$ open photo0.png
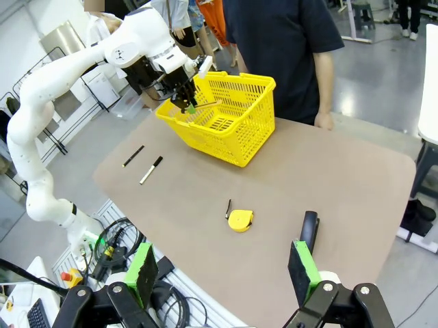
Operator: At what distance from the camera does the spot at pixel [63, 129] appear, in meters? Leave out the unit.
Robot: 3.849
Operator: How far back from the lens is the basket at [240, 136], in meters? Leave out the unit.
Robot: 0.666
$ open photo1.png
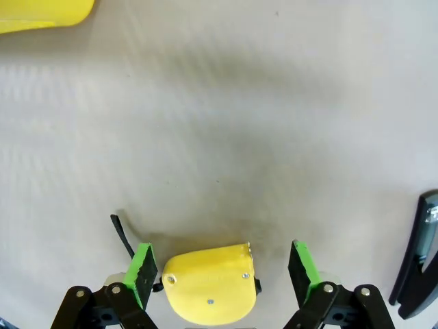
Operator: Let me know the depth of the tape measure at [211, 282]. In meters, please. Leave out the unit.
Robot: 0.141
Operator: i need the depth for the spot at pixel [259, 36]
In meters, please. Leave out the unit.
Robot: 0.121
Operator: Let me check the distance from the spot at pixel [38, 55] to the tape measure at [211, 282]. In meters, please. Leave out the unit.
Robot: 0.183
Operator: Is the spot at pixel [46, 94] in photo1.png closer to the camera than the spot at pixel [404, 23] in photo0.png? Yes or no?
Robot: Yes
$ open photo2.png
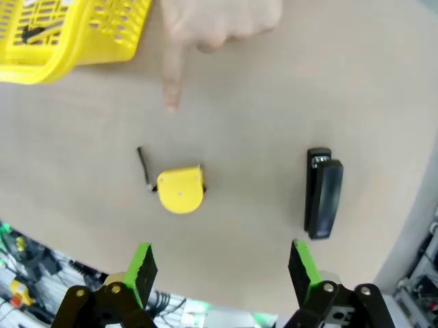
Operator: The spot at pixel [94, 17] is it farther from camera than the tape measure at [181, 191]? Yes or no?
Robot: No
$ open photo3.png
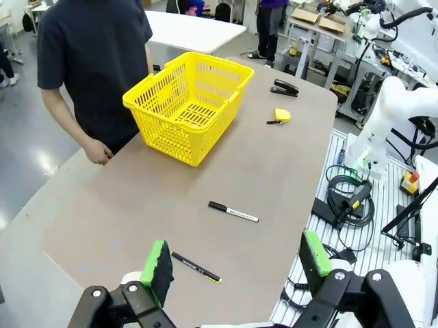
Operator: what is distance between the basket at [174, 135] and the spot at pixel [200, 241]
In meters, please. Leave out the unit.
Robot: 0.271
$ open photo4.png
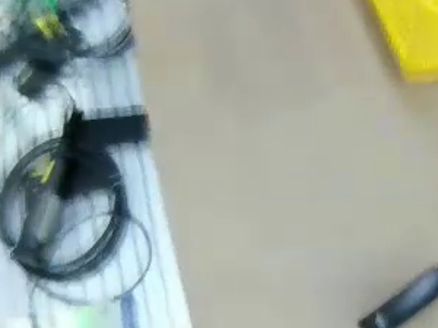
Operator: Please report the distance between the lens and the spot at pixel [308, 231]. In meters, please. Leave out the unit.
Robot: 0.611
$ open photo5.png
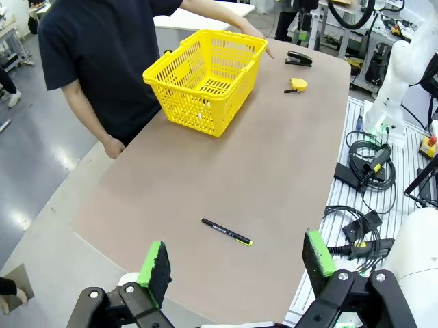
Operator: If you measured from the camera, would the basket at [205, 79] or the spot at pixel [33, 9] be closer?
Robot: basket at [205, 79]
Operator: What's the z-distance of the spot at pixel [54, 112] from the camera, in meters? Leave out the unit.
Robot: 2.291
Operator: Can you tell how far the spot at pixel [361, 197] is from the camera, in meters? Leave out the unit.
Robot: 0.763
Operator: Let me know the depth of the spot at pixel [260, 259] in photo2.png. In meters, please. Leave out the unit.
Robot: 0.361
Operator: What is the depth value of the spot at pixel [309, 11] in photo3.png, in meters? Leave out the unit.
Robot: 2.199
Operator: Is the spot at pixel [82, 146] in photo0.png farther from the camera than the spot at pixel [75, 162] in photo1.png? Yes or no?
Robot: Yes
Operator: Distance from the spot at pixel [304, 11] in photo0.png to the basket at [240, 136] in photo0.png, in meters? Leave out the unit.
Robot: 0.509
